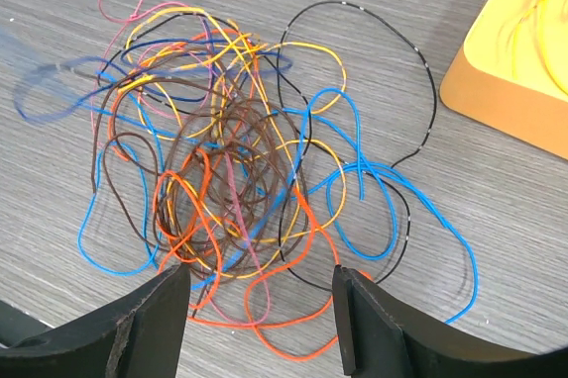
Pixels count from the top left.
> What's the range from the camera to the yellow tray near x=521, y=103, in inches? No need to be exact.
8
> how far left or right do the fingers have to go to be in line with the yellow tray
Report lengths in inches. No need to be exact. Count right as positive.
6
